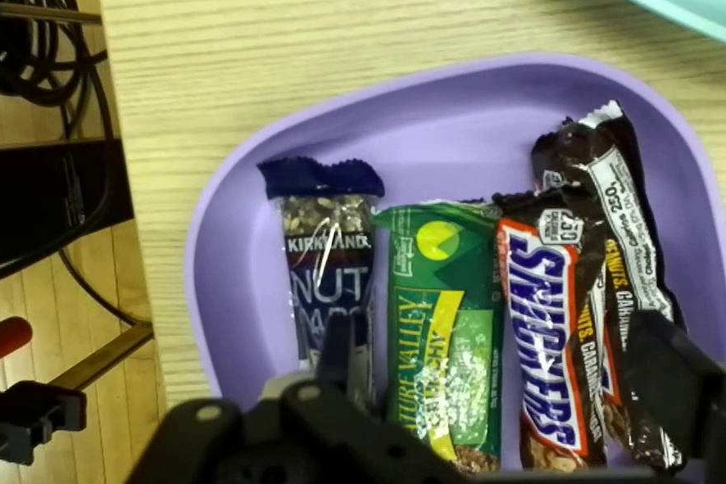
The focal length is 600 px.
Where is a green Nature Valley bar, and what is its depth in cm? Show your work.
Pixel: (437, 257)
Edges: (387, 340), (502, 334)
Span in pixels = √((502 - 387)² + (340 - 334)²) = 115 px
Physical span ≈ 4.0 cm
Distance from the camera = focal length × physical span / span in pixels = 600 × 4.0 / 115 = 20.9 cm
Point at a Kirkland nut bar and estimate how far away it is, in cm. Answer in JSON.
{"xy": [330, 274], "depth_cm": 21.3}
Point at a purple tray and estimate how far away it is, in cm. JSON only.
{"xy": [482, 142], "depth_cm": 21.6}
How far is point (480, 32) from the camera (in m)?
0.208
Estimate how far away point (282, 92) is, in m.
0.220
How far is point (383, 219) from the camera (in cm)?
21.2
